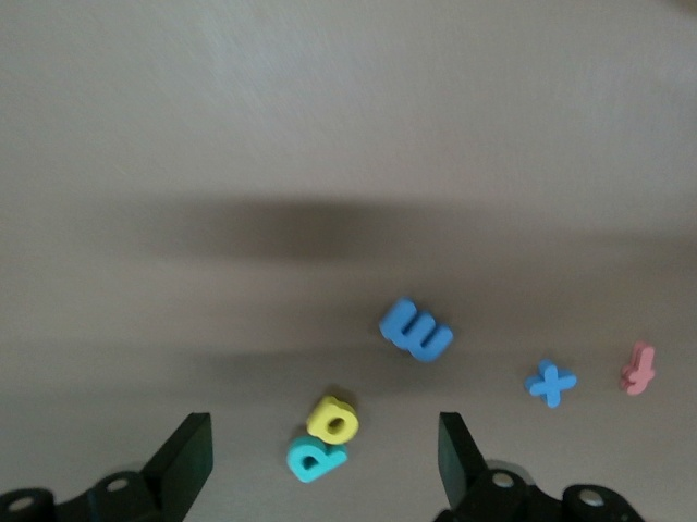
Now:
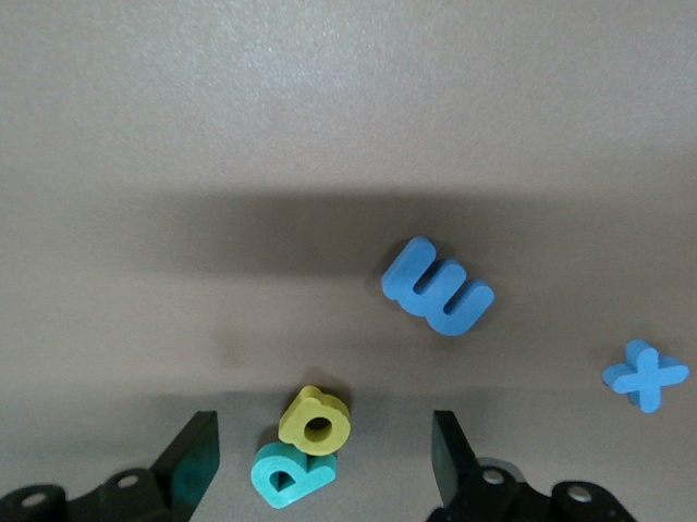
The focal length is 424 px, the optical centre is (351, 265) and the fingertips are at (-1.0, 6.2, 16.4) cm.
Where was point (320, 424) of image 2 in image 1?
[337, 422]
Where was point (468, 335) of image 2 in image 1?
[437, 361]
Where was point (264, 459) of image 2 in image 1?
[296, 447]
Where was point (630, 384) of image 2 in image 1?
[540, 389]
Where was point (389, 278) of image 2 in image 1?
[384, 325]
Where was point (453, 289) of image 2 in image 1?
[427, 332]
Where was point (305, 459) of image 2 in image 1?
[326, 447]
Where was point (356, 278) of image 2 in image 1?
[362, 324]
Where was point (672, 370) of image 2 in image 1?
[566, 379]
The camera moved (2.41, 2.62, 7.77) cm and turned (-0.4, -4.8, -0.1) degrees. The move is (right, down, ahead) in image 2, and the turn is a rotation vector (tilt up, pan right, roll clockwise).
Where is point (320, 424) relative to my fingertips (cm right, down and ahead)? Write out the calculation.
Match in image 1: (337, 422)
Lens distortion: small
Without the rotation = (337, 422) rotated by (0.4, 4.8, 0.1) degrees = (372, 419)
Shift in x = 372 - 320 = 52 px
Pixels from centre = 372 - 351 = 21 px
Depth = (focal length * move right - pixels from centre * move ahead) / shift = (424 * 2.41 - 21 * 7.77) / 52 = (1021.84 - 163.17) / 52 = 858.67 / 52 = 16.5 cm
Right of the camera = (x - centre x) * depth / focal length = (320 - 351) * 16.5 / 424 = -1.2 cm
Down from the camera = (y - centre y) * depth / focal length = (424 - 265) * 16.5 / 424 = 6.2 cm
Offset = (right, down, depth) - fingertips = (-1.2, 6.2, 16.5) - (-1.0, 6.2, 16.4) = (-0.2, 0.0, 0.1) cm
Between the fingers? yes
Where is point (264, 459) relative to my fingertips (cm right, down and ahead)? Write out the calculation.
Match in image 1: (296, 447)
Lens distortion: small
Without the rotation = (296, 447) rotated by (0.4, 4.8, 0.1) degrees = (332, 442)
Shift in x = 332 - 264 = 68 px
Pixels from centre = 332 - 351 = -19 px
Depth = (focal length * move right - pixels from centre * move ahead) / shift = (424 * 2.41 - (-19) * 7.77) / 68 = (1021.84 - (-147.63)) / 68 = 1169.47 / 68 = 17.2 cm
Right of the camera = (x - centre x) * depth / focal length = (264 - 351) * 17.2 / 424 = -3.5 cm
Down from the camera = (y - centre y) * depth / focal length = (459 - 265) * 17.2 / 424 = 7.9 cm
Offset = (right, down, depth) - fingertips = (-3.5, 7.9, 17.2) - (-1.0, 6.2, 16.4) = (-2.5, 1.7, 0.8) cm
Between the fingers? maybe
